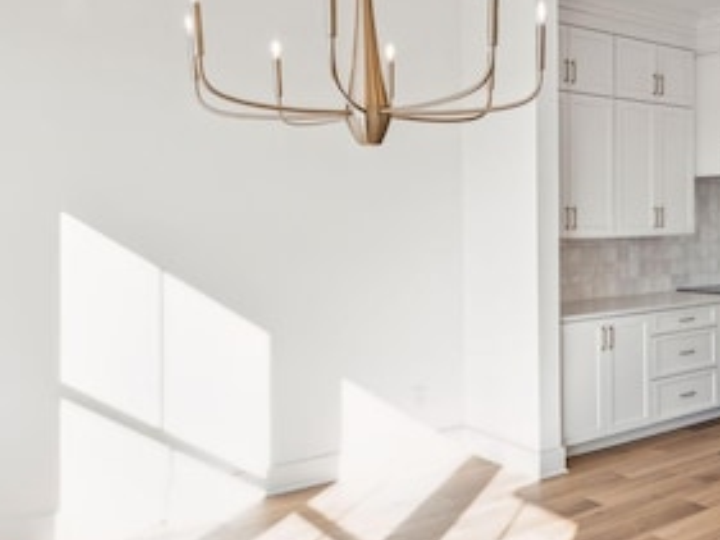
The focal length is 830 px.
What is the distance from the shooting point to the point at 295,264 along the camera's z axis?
4203 mm

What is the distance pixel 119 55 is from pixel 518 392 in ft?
8.43

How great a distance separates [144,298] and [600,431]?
2.60 m

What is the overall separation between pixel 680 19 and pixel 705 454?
9.11ft

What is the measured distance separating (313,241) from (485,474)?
153 centimetres

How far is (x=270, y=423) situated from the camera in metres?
4.16

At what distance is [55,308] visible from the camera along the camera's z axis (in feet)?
11.9

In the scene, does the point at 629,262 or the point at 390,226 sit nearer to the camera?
the point at 390,226

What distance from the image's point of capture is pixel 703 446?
4.72 metres

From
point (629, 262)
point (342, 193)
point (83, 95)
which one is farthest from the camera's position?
point (629, 262)

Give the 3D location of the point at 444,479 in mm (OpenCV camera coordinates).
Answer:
(456, 1095, 4324)

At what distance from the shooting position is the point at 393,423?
452cm

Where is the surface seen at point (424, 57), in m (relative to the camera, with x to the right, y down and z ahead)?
(0.37, -1.18, 4.53)

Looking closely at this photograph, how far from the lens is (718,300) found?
5.17m

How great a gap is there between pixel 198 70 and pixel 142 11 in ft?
6.10

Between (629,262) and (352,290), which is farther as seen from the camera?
(629,262)

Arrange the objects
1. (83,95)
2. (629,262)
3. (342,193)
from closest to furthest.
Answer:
(83,95)
(342,193)
(629,262)

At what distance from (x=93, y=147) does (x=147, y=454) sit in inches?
53.8

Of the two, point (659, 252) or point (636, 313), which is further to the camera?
point (659, 252)

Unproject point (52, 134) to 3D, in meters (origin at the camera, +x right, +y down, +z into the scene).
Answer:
(-1.25, -0.57, 3.61)

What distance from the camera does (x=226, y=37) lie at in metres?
3.96

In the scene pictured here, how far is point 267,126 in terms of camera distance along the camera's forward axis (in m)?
4.11

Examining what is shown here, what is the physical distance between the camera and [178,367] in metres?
3.90
